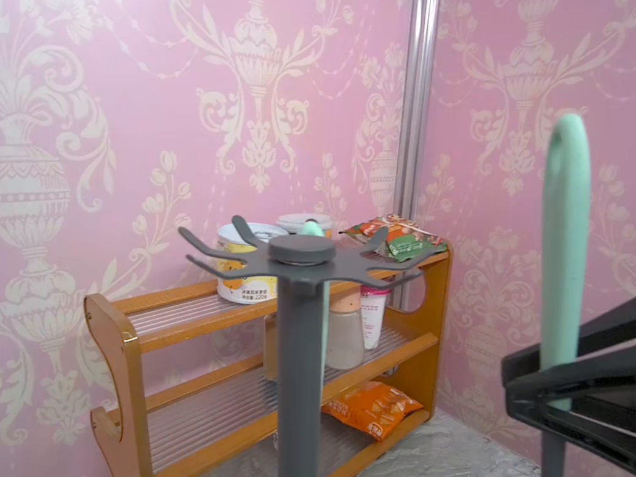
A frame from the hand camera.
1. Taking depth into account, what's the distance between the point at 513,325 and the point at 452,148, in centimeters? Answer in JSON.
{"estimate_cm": 31.0}
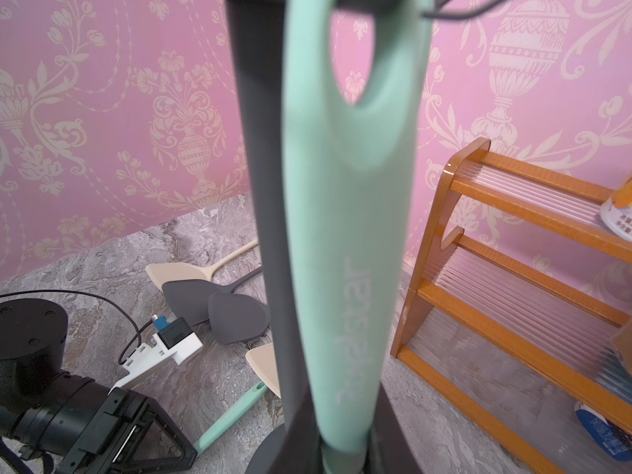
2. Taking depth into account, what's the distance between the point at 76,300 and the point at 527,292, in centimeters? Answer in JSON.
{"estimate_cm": 71.3}
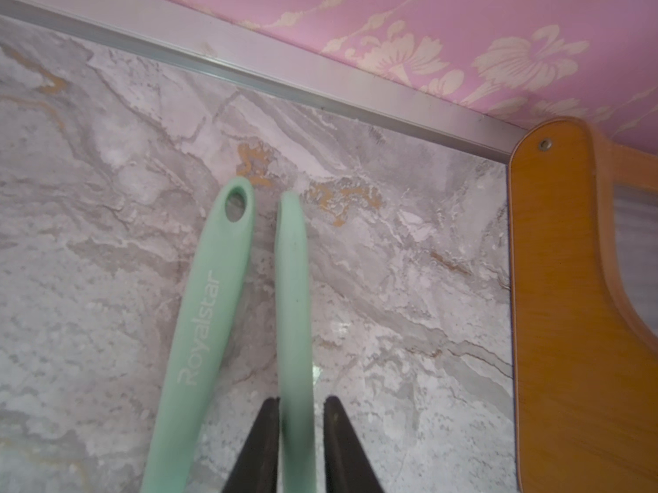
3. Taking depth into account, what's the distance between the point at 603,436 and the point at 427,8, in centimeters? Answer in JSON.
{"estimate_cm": 18.5}
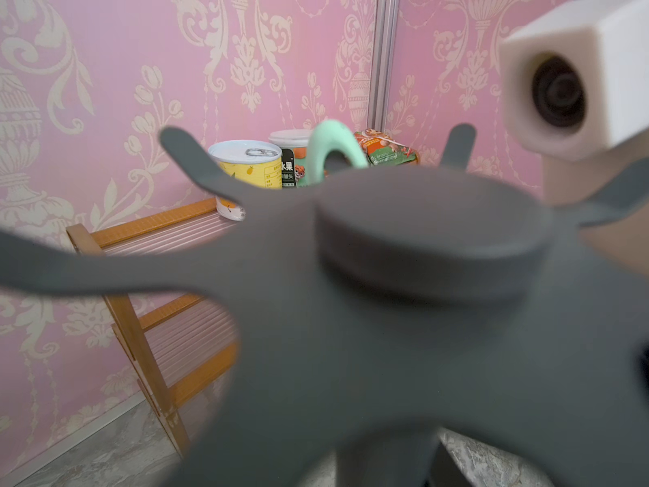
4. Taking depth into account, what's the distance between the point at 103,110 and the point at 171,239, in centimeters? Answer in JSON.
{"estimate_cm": 17.8}
